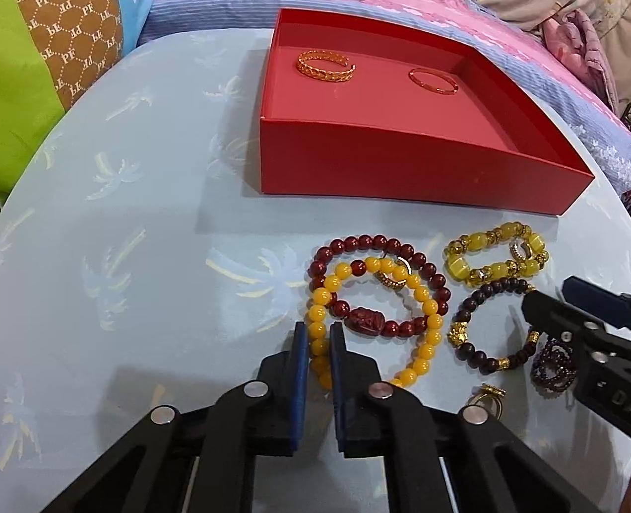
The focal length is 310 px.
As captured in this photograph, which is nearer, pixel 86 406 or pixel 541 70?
pixel 86 406

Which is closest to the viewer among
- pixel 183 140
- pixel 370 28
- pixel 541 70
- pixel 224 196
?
pixel 224 196

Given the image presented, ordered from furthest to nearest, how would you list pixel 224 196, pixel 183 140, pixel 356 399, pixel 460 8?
1. pixel 460 8
2. pixel 183 140
3. pixel 224 196
4. pixel 356 399

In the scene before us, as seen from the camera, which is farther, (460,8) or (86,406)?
(460,8)

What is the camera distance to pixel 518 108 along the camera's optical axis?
226 millimetres

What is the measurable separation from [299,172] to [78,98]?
27.8 cm

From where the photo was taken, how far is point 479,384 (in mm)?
123

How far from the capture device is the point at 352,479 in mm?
97

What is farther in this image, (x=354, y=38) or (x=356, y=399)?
(x=354, y=38)

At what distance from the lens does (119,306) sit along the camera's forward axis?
12.0 centimetres

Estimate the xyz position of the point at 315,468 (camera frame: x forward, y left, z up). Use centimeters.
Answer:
(9.9, 0.0, -8.3)

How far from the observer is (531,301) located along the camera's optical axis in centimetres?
12.9

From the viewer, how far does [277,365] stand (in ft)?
0.310

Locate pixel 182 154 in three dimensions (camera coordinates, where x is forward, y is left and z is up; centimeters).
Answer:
(17.5, 8.5, 6.5)

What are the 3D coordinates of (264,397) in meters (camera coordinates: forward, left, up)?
(0.075, 0.014, -0.038)

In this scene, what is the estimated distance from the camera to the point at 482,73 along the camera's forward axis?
0.268 meters

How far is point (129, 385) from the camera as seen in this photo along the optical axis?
104 millimetres

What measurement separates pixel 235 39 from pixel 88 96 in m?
0.185

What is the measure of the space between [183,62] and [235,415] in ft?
1.066

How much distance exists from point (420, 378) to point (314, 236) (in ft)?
0.282

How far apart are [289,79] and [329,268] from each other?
0.186 meters

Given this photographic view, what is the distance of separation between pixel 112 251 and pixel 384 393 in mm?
143

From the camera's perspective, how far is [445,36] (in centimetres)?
36.2
